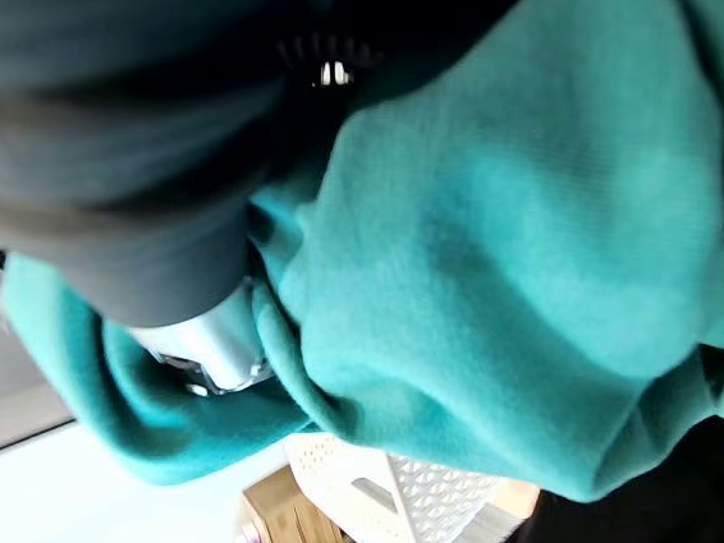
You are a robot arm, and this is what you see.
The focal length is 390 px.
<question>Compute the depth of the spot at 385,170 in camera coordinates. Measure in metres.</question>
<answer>0.061 m</answer>
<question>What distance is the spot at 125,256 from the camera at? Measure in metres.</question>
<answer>0.059 m</answer>
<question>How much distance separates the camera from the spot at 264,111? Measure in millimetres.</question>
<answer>64 mm</answer>
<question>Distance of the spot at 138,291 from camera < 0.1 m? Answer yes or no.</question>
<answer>yes</answer>
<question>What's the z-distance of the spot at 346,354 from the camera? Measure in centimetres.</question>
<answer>7.0 cm</answer>
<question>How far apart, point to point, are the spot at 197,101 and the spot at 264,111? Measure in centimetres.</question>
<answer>1.3 cm</answer>
